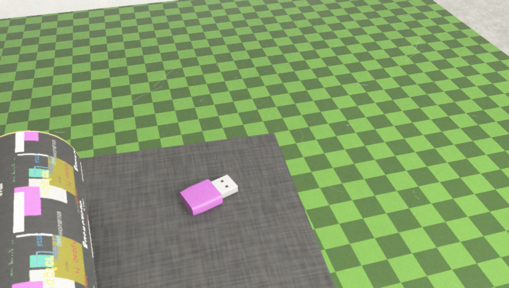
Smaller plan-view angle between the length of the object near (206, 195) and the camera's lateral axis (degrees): 34
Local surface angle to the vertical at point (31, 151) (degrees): 71
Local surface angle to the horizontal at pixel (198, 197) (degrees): 1
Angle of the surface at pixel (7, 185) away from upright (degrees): 86
